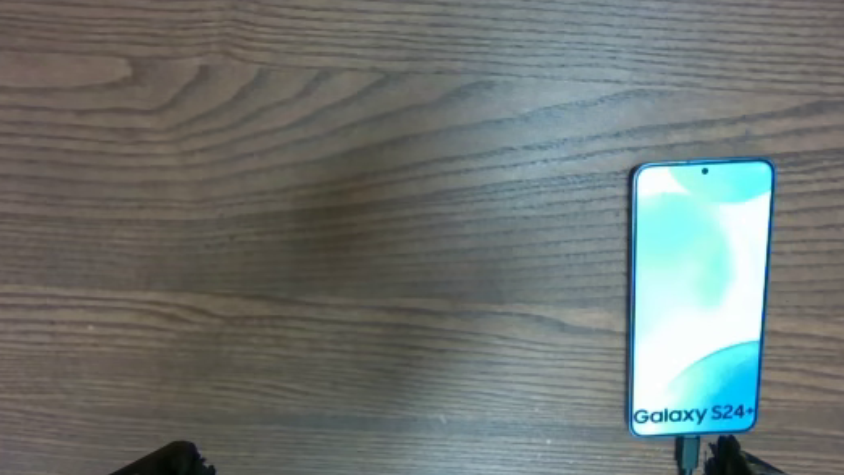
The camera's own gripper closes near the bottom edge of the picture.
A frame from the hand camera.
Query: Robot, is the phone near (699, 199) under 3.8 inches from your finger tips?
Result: no
